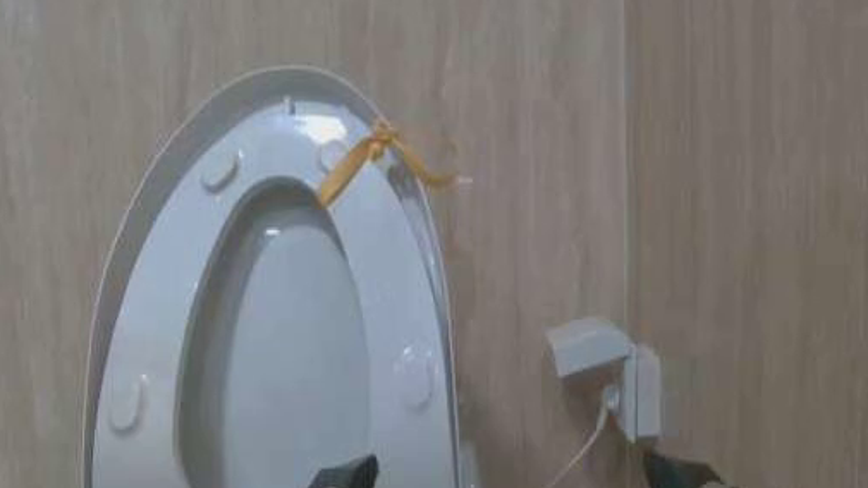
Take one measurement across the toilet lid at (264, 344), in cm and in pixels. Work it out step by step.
True span ≈ 35.7 cm
Opposite edges: (90, 357), (447, 331)
Span in the image = sqrt((447 - 90)^2 + (357 - 331)^2) = 358 px
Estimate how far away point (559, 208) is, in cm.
93.2
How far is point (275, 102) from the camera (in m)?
0.639
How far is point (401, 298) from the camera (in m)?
0.596
